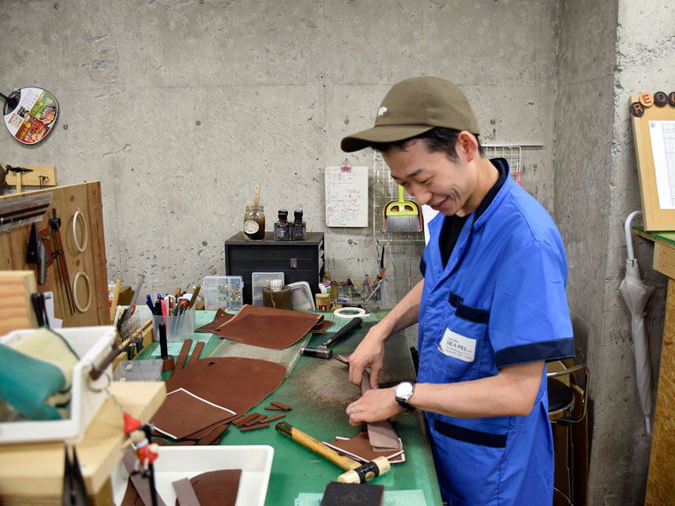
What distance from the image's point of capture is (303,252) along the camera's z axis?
2646mm

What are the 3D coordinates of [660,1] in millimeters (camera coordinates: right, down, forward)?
(1376, -1073, 2227)

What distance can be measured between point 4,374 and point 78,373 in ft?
0.24

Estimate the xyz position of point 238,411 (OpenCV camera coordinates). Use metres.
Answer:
(-0.28, 0.44, 1.46)

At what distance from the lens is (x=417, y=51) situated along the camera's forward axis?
2948mm

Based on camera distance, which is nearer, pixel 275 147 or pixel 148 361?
pixel 148 361

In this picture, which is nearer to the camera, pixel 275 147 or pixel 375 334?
pixel 375 334

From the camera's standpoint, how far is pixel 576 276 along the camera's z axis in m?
2.68

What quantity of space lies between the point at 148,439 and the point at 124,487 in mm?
612

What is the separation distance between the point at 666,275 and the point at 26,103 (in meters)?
3.42

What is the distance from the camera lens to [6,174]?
2996 millimetres

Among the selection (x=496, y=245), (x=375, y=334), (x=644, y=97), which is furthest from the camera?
(x=644, y=97)

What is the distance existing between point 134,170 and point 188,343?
1570 mm

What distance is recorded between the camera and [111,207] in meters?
3.13

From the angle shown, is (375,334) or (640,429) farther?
(640,429)

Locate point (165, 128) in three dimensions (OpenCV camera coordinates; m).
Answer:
(-0.99, -0.72, 3.05)

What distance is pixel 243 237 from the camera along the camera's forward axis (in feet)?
9.14

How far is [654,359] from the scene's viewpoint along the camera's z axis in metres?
2.41

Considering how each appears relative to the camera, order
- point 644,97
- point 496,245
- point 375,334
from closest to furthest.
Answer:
point 496,245 < point 375,334 < point 644,97

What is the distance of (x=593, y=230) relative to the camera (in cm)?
251

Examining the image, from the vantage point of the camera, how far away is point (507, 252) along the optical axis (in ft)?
4.12

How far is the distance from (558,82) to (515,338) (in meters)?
2.23

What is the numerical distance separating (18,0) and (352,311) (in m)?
2.54
